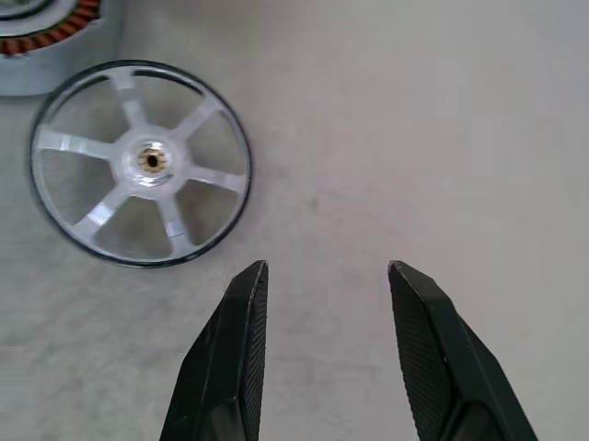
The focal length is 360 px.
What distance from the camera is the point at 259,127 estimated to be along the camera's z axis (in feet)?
0.61

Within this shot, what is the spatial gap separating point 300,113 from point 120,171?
0.324ft

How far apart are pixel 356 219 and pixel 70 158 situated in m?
0.13

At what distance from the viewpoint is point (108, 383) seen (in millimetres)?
137

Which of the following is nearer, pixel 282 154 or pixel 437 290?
pixel 437 290

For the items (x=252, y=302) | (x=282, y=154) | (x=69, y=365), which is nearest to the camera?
(x=252, y=302)

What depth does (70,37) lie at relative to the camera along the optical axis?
0.490ft

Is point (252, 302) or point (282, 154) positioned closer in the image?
point (252, 302)

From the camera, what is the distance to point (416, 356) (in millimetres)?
78

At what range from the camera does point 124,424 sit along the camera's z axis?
133 mm

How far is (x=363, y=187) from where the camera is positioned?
19.5 centimetres

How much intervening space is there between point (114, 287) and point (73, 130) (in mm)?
70

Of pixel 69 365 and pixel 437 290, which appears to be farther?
pixel 69 365

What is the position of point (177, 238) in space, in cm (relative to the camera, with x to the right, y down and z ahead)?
(-4.7, 0.9, 15.2)

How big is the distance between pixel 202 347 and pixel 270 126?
0.14 m

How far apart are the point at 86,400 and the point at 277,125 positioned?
147mm

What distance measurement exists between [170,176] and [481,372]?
0.13 meters

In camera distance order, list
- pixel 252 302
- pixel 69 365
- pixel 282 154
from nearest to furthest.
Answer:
pixel 252 302, pixel 69 365, pixel 282 154

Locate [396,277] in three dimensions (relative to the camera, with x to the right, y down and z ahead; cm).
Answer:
(2.8, 1.6, 9.6)

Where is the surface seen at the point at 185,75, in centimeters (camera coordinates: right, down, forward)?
(-4.8, -6.5, 16.6)

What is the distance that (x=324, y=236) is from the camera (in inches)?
6.96

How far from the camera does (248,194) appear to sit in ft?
0.56

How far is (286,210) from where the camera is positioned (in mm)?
174
